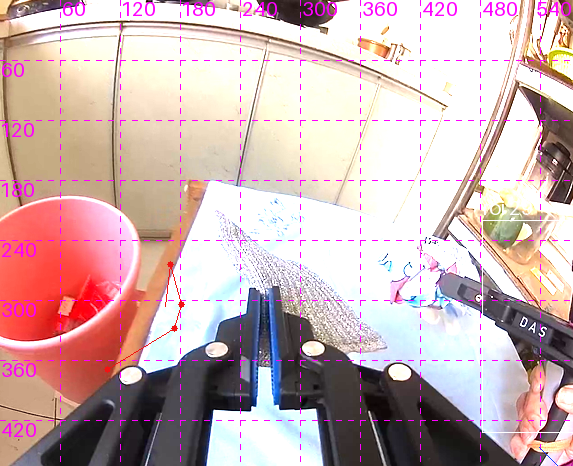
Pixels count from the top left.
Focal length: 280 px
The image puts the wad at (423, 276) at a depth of 20.0 cm.
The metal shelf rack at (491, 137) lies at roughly 44.6 cm from the camera.
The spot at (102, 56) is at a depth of 47.9 cm.
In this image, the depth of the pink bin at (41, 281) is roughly 27.8 cm.
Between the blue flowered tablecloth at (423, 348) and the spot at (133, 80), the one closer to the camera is the blue flowered tablecloth at (423, 348).
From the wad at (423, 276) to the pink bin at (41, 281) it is 46.7 cm.
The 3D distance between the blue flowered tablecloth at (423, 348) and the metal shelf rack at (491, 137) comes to 47.0 cm.
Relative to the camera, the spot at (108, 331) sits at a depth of 19.6 cm.
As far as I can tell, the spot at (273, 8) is 73.3 cm from the camera.
